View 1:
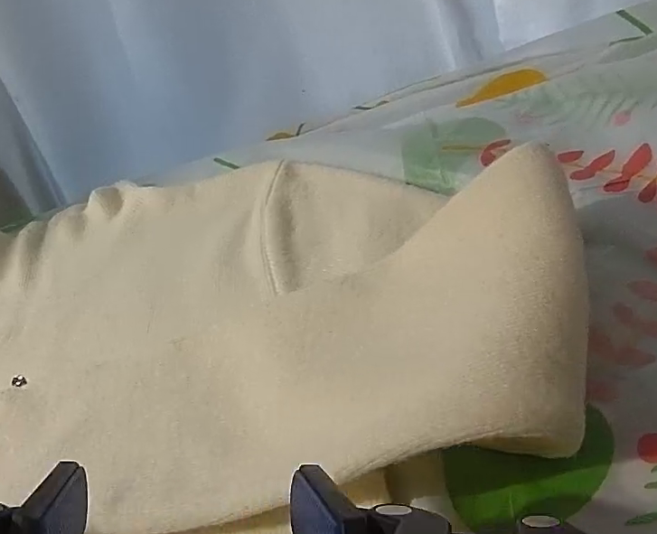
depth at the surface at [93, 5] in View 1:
42 cm
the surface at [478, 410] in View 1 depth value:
18 cm
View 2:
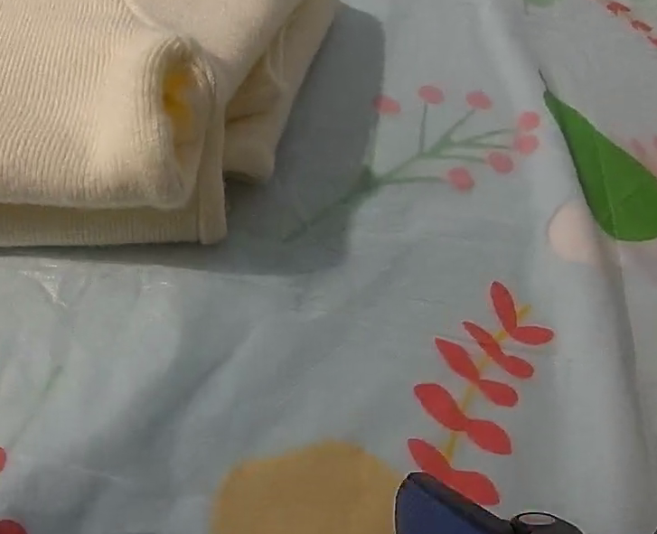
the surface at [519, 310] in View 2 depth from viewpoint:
22 cm
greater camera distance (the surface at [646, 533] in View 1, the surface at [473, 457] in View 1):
the surface at [473, 457] in View 1
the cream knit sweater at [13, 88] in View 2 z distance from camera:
20 cm
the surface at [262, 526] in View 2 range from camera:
17 cm
